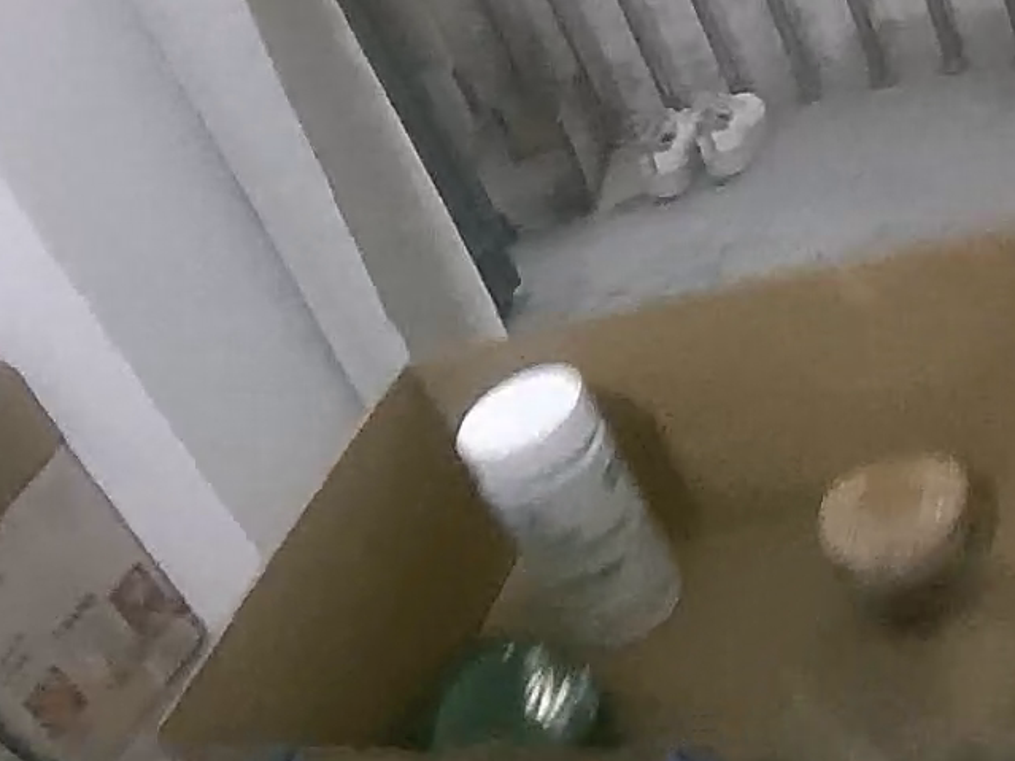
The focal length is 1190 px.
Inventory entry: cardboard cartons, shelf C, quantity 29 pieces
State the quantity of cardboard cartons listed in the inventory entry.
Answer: 29 pieces
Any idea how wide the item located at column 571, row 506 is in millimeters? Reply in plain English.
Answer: Something like 58 mm.
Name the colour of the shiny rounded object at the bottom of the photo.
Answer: The shiny rounded object is green.
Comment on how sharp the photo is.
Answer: The photo is blurry and grainy, with little fine detail.
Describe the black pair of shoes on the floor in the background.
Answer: The pair of shoes in the background is white or pale, not black.
